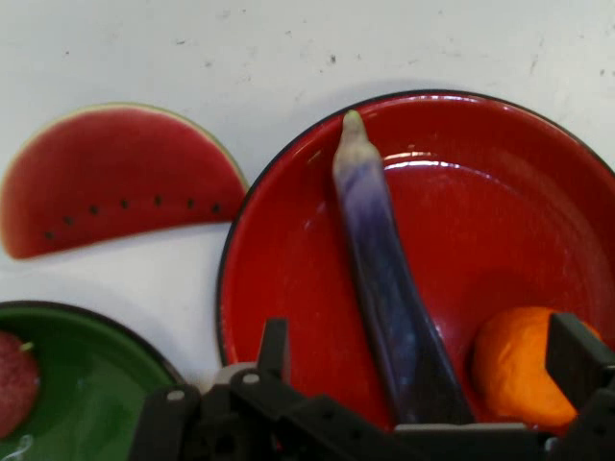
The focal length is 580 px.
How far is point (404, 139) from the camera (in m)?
0.362
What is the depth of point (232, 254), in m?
0.325
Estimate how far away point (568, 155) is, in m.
0.341
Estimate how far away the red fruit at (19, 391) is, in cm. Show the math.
Physical span ≈ 4.4 cm
Edges: (19, 339), (19, 424)
Span in pixels = 424 - 339 = 85 px
Distance from the camera = focal length * physical span / span in pixels = 580 * 4.4 / 85 = 30.0 cm
